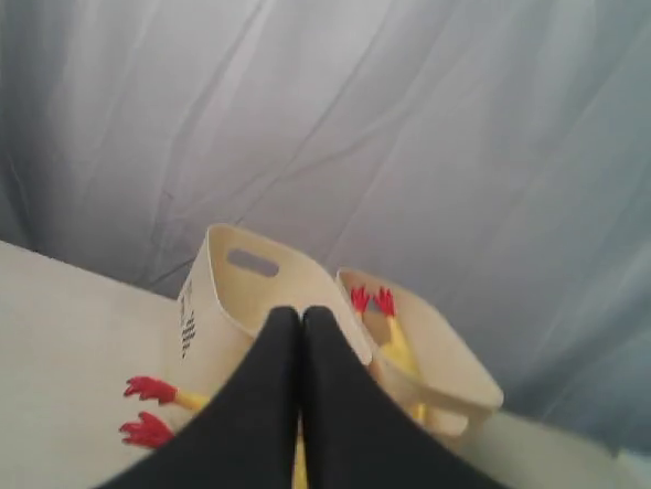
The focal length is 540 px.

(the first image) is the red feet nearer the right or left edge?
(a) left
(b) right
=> a
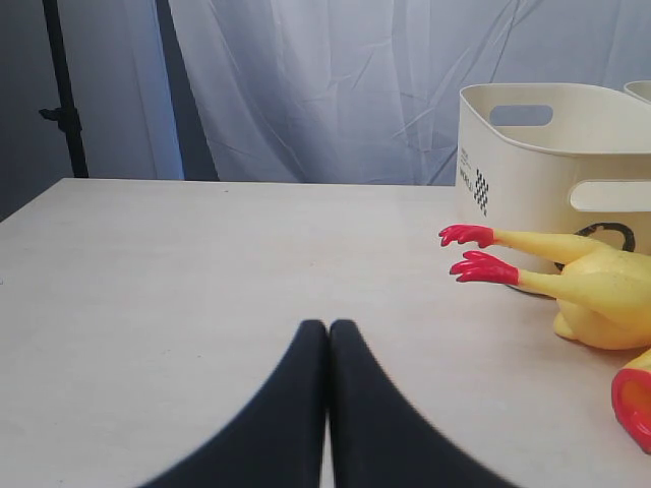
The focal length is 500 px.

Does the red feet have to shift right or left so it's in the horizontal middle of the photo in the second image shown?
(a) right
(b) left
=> b
